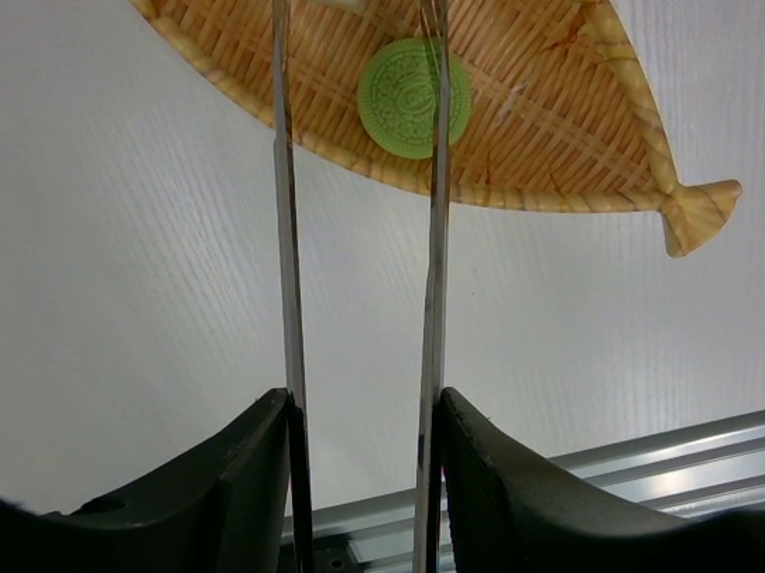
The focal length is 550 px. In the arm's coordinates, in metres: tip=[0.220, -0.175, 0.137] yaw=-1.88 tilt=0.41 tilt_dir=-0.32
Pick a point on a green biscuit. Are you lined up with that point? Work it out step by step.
Green biscuit: pixel (415, 96)
Going straight down, the gripper lands at: (363, 254)
Offset right in the image ≈ 0.020 m
Offset up in the image ≈ 0.071 m
Image right, in the arm's axes = (cos(yaw), sin(yaw)) = (cos(-1.88), sin(-1.88)) = (-0.304, -0.953)
Image up, in the arm's axes = (-sin(yaw), cos(yaw)) = (0.953, -0.304)
Move = offset right * image right + offset up * image up = 0.020 * (-0.304, -0.953) + 0.071 * (0.953, -0.304) = (0.062, -0.041) m
Goal = tip + move = (0.220, -0.175) + (0.062, -0.041) = (0.282, -0.216) m
Length of the move = sqrt(0.062^2 + (-0.041)^2) = 0.074 m
Lined up (within 0.02 m)? 0.074 >= 0.02, so no
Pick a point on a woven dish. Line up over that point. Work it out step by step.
Woven dish: pixel (563, 119)
Going straight down, the gripper lands at: (363, 254)
Offset right in the image ≈ 0.078 m
Offset up in the image ≈ 0.062 m
Image right, in the arm's axes = (cos(yaw), sin(yaw)) = (cos(-1.88), sin(-1.88)) = (-0.304, -0.953)
Image up, in the arm's axes = (-sin(yaw), cos(yaw)) = (0.953, -0.304)
Move = offset right * image right + offset up * image up = 0.078 * (-0.304, -0.953) + 0.062 * (0.953, -0.304) = (0.035, -0.093) m
Goal = tip + move = (0.220, -0.175) + (0.035, -0.093) = (0.255, -0.268) m
Length of the move = sqrt(0.035^2 + (-0.093)^2) = 0.099 m
Lined up before moving (within 0.02 m)? 0.099 >= 0.02, so no
